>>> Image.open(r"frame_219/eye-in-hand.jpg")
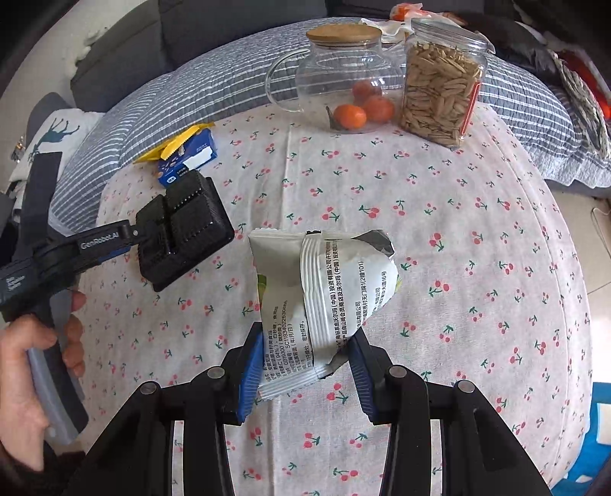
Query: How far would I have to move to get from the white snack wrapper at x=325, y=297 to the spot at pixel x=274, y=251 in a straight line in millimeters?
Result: Just about 35 mm.
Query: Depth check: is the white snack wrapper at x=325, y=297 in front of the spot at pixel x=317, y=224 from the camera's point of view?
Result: yes
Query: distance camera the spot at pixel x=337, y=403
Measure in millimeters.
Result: It's 152 mm away.
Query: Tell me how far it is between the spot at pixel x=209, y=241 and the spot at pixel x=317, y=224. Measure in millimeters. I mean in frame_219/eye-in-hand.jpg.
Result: They're about 104 mm apart.
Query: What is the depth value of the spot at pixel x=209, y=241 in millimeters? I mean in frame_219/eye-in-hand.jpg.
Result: The depth is 214 mm.
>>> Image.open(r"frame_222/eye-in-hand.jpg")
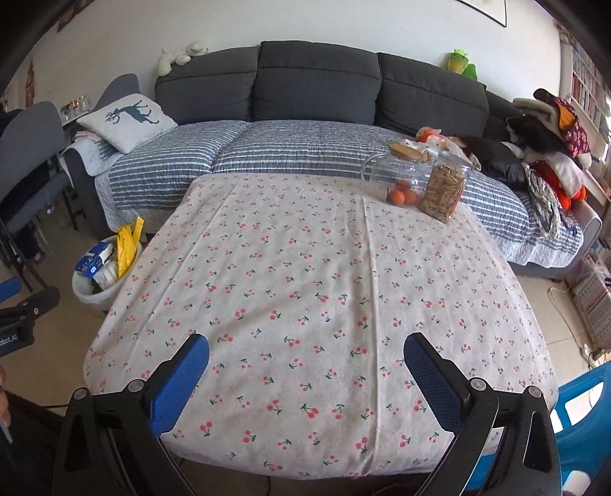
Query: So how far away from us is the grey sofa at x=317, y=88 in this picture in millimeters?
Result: 812 mm, roughly.
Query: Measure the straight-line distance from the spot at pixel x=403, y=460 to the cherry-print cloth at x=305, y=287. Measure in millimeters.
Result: That's roughly 257 mm.
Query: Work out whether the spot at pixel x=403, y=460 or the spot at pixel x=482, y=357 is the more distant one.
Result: The spot at pixel x=482, y=357 is further away.
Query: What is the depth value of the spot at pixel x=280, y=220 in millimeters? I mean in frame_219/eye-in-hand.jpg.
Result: The depth is 217 mm.
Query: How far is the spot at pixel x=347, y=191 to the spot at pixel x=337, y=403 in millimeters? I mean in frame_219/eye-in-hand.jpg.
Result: 186 mm or so.
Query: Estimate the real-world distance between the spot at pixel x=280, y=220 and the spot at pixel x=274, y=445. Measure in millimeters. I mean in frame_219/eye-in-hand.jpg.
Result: 198 mm or so.
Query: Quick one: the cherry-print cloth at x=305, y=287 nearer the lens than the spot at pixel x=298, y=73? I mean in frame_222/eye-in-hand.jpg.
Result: yes
